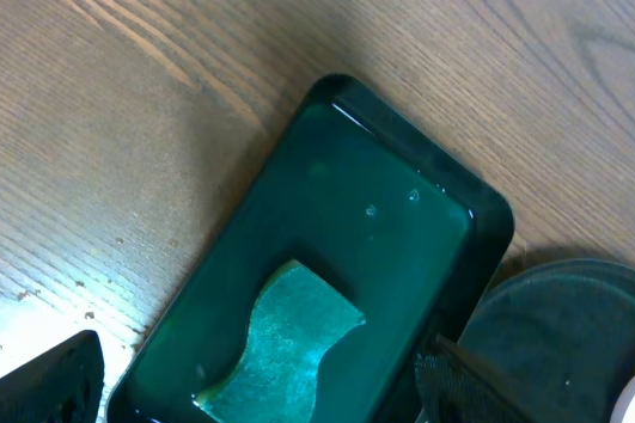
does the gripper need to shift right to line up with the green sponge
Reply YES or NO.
YES

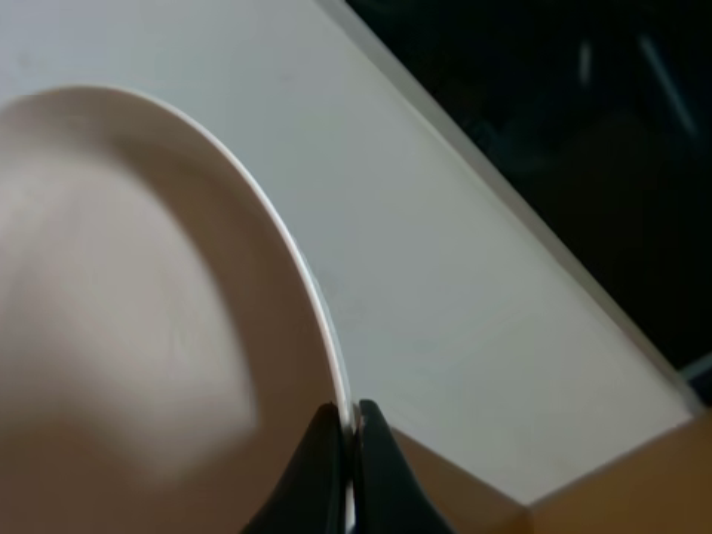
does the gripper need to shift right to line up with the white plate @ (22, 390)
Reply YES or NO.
NO

